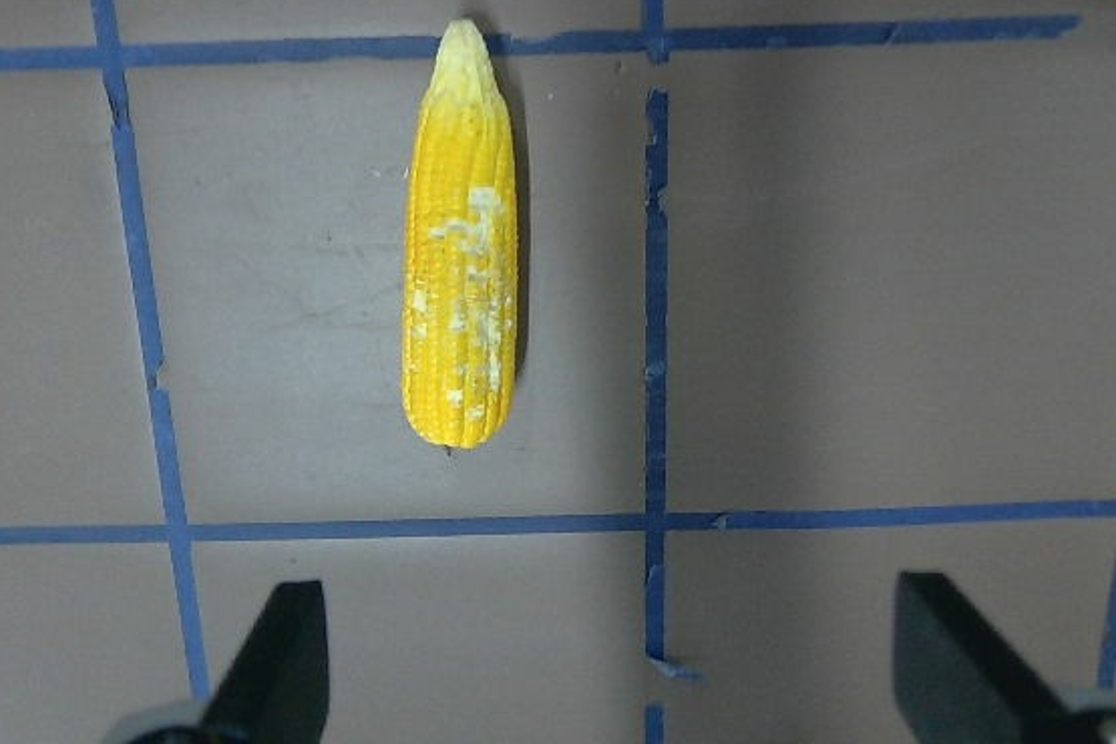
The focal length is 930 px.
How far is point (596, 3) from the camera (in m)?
0.402
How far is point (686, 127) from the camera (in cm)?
41.6
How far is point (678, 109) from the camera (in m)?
0.414
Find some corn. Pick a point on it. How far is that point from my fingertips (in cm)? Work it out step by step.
Where the fingertips would meet: pixel (602, 599), depth ≈ 16.0 cm
Corn: pixel (459, 240), depth ≈ 38.2 cm
Forward = object depth − fingertip depth = 38.2 − 16.0 = 22.2 cm
Right of the fingertips ≈ -4.1 cm
Down from the fingertips ≈ -6.8 cm
Straight-line distance = √(forward² + right² + down²) = √(22.2² + (-4.1)² + (-6.8)²) = 23.6 cm
